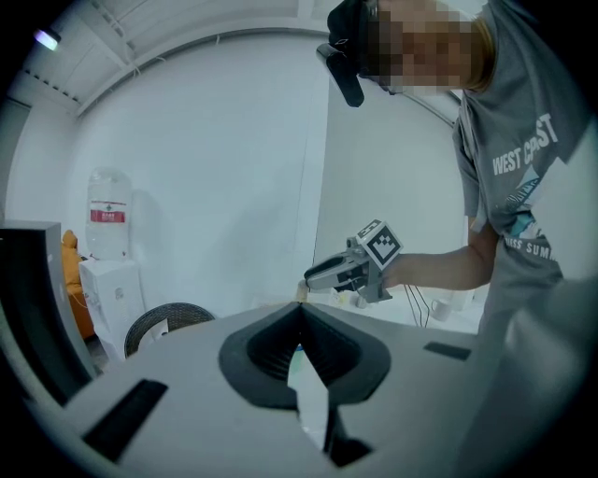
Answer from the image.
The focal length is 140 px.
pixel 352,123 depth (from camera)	75 centimetres
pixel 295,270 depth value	63 centimetres
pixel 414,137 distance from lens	78 centimetres
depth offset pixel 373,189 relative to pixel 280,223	17 centimetres
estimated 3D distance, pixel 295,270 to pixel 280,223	22 centimetres
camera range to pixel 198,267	61 centimetres
